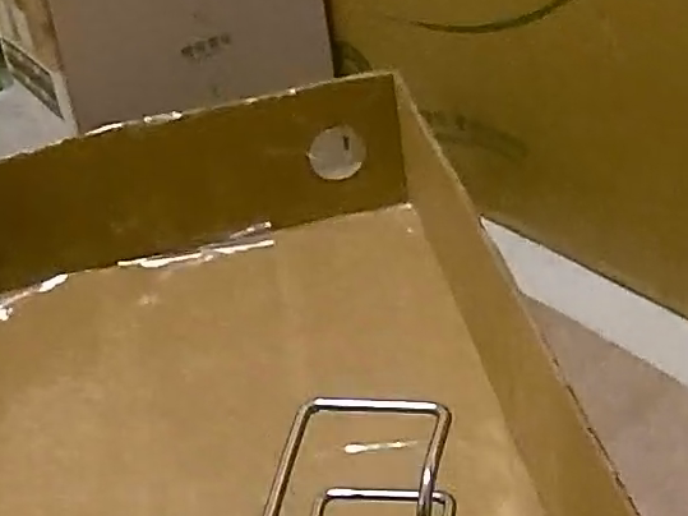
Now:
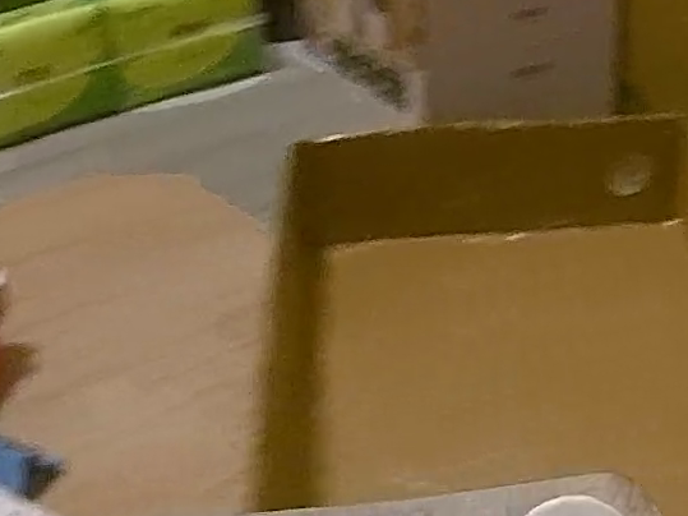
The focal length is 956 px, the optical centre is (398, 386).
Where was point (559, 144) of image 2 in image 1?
[237, 131]
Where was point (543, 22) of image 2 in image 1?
out of view
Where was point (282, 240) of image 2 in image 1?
out of view
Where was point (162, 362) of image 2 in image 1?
out of view
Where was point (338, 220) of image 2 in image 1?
out of view
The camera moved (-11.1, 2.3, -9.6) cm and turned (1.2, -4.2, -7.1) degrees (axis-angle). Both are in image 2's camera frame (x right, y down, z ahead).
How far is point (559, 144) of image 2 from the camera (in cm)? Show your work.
Match in image 1: (237, 131)
Lens distortion: too large to triangulate
Depth by eye: about 49.0 cm
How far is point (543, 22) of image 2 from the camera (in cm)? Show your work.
Match in image 1: out of view, so can't triangulate
Depth by eye: about 49.7 cm
